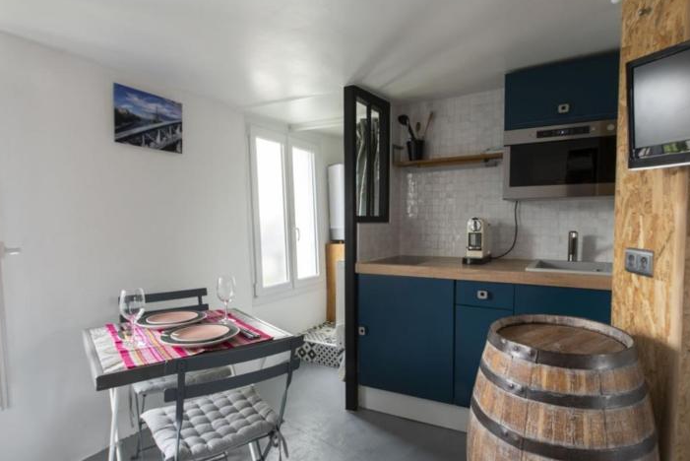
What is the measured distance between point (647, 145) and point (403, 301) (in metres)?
1.55

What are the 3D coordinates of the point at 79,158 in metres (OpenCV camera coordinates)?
(-1.44, -0.39, 2.14)

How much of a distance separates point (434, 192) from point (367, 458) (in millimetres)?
1897

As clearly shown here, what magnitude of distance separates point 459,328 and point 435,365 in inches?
11.9

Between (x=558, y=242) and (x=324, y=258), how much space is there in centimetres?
239

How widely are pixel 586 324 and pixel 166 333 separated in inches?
67.0

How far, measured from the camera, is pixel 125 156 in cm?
233

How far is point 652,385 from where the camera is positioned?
1173mm

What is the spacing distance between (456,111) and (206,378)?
2.45 meters

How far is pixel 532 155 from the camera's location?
2.19 metres

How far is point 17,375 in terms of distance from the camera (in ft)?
6.17

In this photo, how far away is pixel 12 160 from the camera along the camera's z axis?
191cm

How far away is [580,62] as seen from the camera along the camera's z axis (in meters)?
2.03

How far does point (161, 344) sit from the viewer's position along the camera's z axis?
156cm

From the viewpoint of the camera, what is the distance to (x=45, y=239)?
6.57 feet

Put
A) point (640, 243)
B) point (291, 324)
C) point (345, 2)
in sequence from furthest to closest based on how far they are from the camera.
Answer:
point (291, 324)
point (345, 2)
point (640, 243)

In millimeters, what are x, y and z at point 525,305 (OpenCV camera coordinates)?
(1006, 422, 1937)

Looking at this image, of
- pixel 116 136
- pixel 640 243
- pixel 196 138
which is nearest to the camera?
pixel 640 243

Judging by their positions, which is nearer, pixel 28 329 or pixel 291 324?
pixel 28 329

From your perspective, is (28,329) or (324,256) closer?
(28,329)

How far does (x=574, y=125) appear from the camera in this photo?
204 cm

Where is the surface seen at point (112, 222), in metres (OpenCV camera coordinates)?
(-1.35, -0.04, 2.27)

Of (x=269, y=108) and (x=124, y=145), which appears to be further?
(x=269, y=108)
